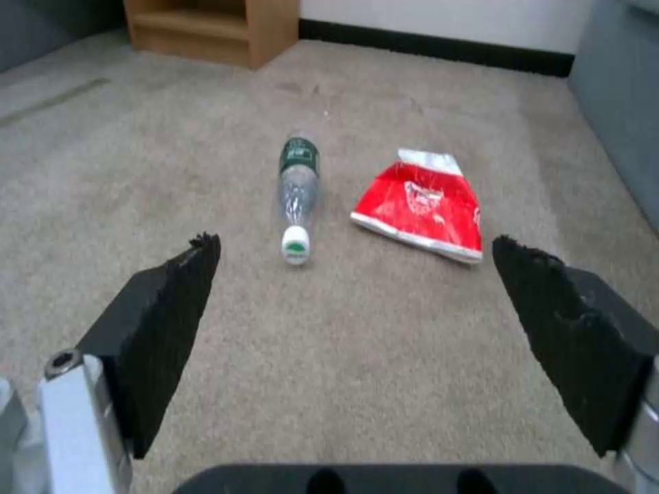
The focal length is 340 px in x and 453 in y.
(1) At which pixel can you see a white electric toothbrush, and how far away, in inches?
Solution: Not visible
(2) Give a pixel on the red snack packet, and its distance along the optical axis in inches.
Solution: (423, 204), 16.4 in
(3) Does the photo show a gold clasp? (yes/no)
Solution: No
